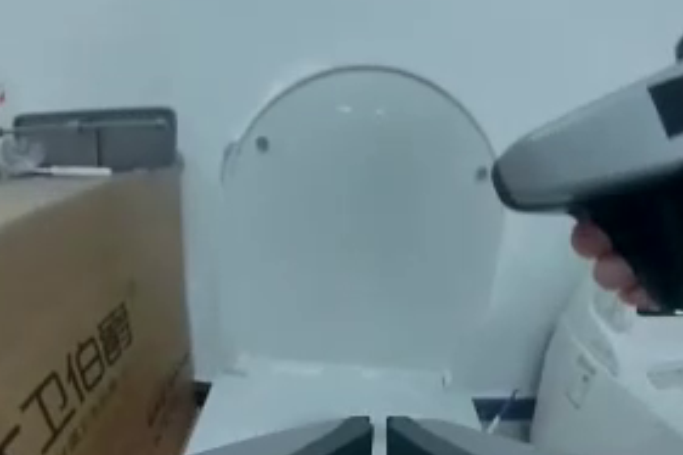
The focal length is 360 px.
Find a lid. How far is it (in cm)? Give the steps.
Location: (360, 205)
Opposite edges: (354, 364), (369, 68)
Size in pixels = √((369 - 354)² + (364 - 68)²) = 296 px
Physical size ≈ 39.8 cm
Distance from the camera = focal length × physical size / size in pixels = 360 × 39.8 / 296 = 48.4 cm
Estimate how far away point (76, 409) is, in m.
0.38
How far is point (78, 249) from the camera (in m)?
0.40
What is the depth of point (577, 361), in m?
0.68
